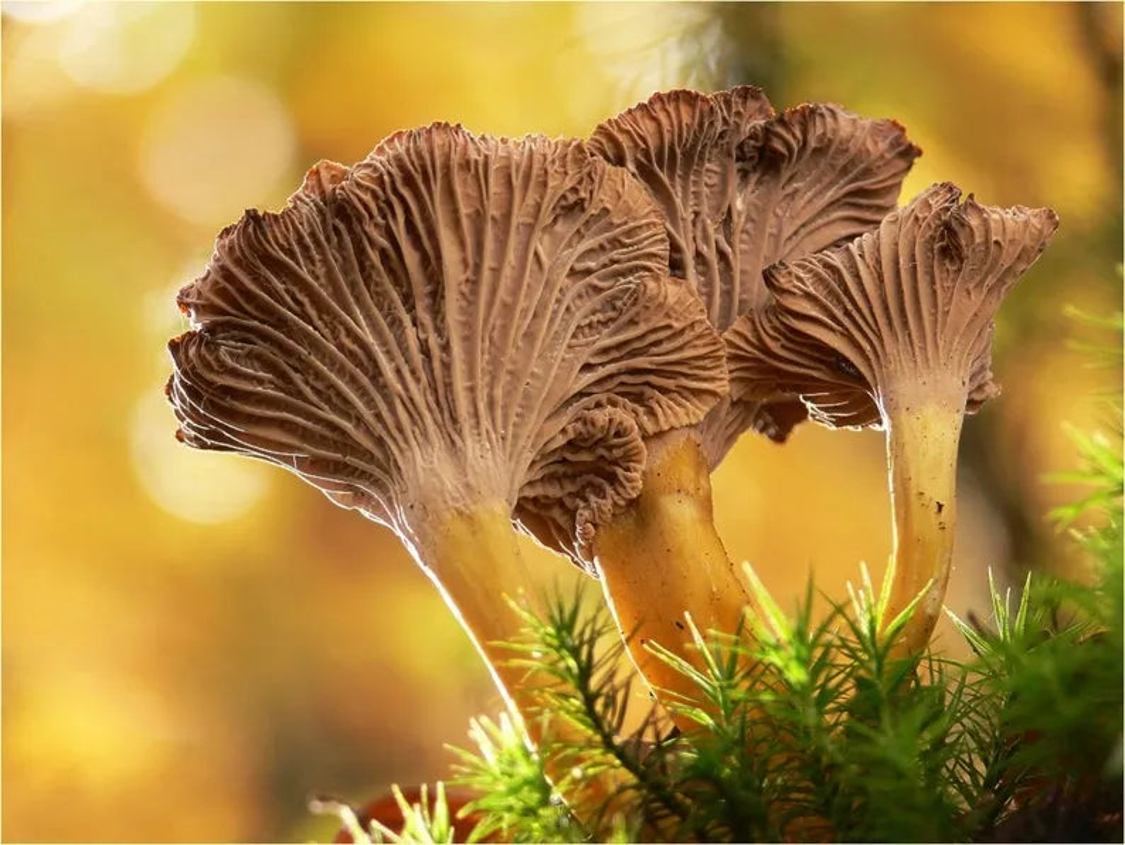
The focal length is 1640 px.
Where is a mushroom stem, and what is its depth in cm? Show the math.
Location: (500, 621)
Endpoints: (452, 513), (588, 820)
Span in the image = sqrt((588 - 452)^2 + (820 - 513)^2) = 336 px
True span: about 3.0 cm
Depth = focal length * true span / span in the image = 1640 * 3.0 / 336 = 14.6 cm
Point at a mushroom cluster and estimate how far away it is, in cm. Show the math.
Location: (607, 342)
Endpoints: (174, 377), (996, 306)
Span in the image = sqrt((996 - 174)^2 + (377 - 306)^2) = 825 px
True span: about 7.7 cm
Depth = focal length * true span / span in the image = 1640 * 7.7 / 825 = 15.3 cm
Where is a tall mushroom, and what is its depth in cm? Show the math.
Location: (452, 349)
Endpoints: (176, 340), (724, 375)
Span in the image = sqrt((724 - 176)^2 + (375 - 340)^2) = 549 px
True span: about 4.9 cm
Depth = focal length * true span / span in the image = 1640 * 4.9 / 549 = 14.6 cm
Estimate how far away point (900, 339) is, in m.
0.16
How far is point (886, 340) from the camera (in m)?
0.16
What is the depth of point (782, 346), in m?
0.16
